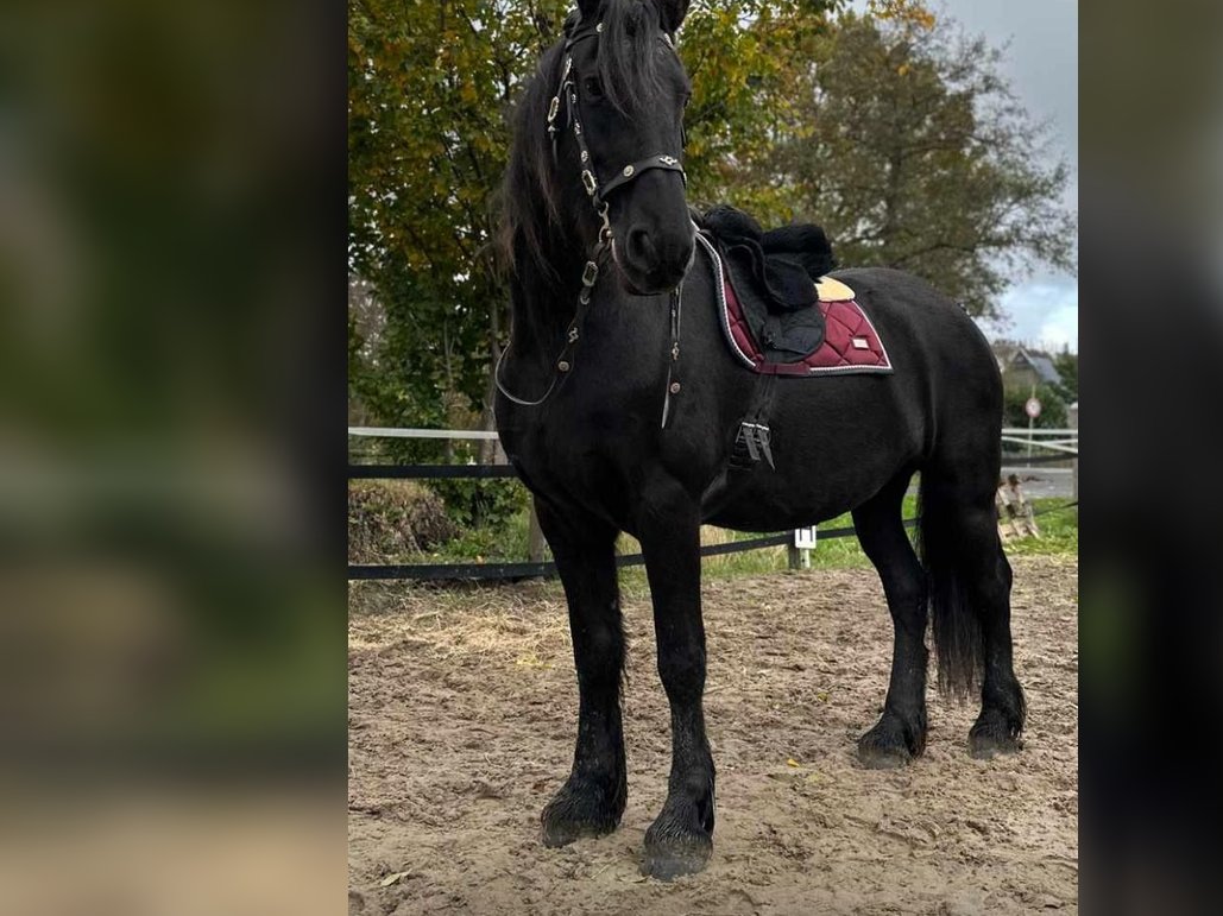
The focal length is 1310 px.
Hey, how wide's the bridle @ (x=600, y=212)? Give it in m. Return JSON. -> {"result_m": 0.23}
Could you estimate how far the black horse is from the camera? Give it in m. Return JSON. -> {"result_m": 3.27}
Q: distance between the black horse @ (x=682, y=409) and the bridle @ (x=600, y=212)? Give it in m. Return JSON. -> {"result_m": 0.56}
